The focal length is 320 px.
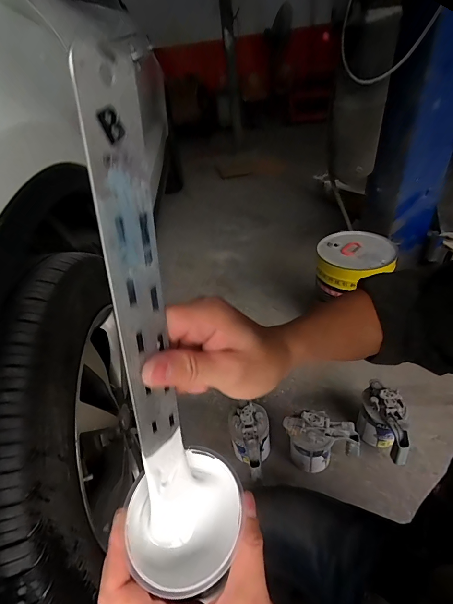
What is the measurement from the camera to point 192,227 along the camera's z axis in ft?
5.96

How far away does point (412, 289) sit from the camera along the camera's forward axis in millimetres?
335

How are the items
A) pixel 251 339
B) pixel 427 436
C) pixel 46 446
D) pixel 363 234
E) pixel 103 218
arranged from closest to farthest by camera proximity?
pixel 103 218, pixel 251 339, pixel 46 446, pixel 427 436, pixel 363 234

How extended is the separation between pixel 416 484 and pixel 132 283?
95.7 cm

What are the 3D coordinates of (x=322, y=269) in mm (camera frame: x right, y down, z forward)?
(328, -111, 1087)

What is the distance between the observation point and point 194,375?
19.4 cm

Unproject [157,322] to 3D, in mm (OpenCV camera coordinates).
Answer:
(-41, 12, 187)

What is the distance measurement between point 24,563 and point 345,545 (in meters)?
0.45

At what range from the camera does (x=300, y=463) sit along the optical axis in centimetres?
86.3

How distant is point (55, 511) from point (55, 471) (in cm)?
4.3

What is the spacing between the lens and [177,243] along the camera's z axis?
1833mm

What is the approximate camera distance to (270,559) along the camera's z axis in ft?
2.05

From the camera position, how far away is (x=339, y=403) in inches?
38.47

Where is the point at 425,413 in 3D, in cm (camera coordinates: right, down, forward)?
(59.4, 33.1, 94.4)

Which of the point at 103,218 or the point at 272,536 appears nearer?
the point at 103,218

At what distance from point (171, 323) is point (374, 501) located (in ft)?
2.86

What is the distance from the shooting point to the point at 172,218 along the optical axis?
1802 millimetres

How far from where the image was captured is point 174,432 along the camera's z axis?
21.6 cm

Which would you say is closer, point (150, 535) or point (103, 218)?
point (103, 218)

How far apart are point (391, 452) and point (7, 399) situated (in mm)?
877

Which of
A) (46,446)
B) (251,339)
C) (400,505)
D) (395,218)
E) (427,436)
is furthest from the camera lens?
(395,218)

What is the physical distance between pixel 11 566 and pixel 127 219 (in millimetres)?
404

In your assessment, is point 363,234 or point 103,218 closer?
point 103,218
